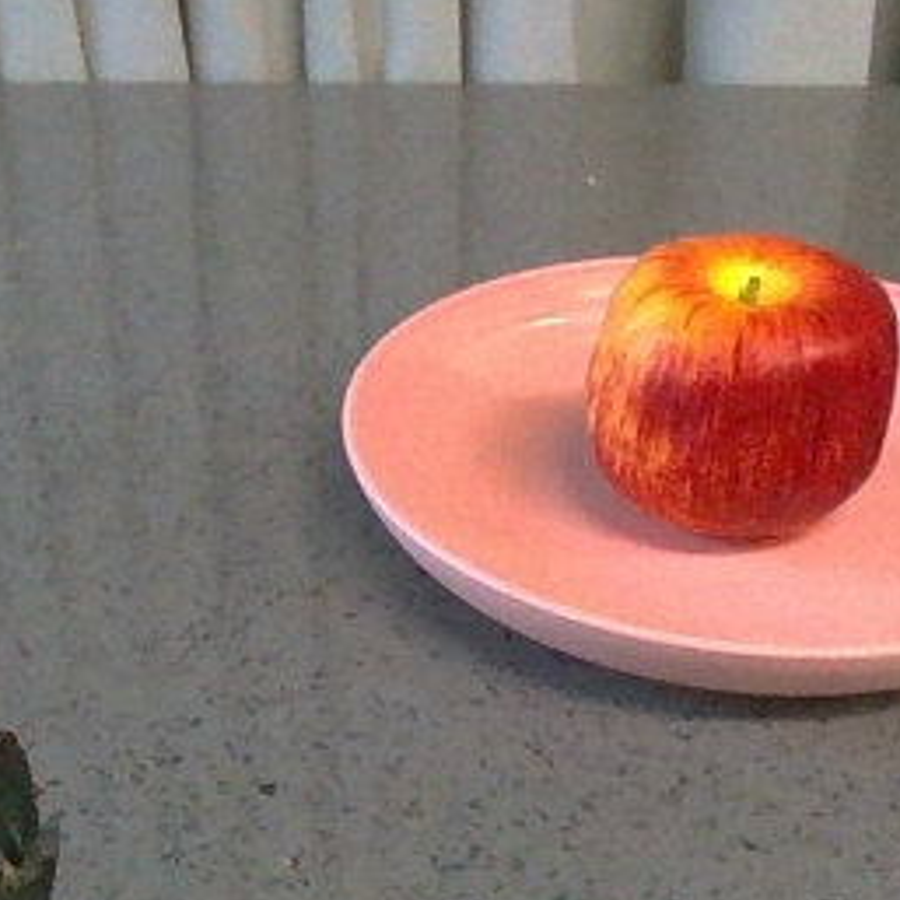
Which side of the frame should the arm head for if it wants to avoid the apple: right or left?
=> Left
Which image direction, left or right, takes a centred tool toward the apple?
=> Right
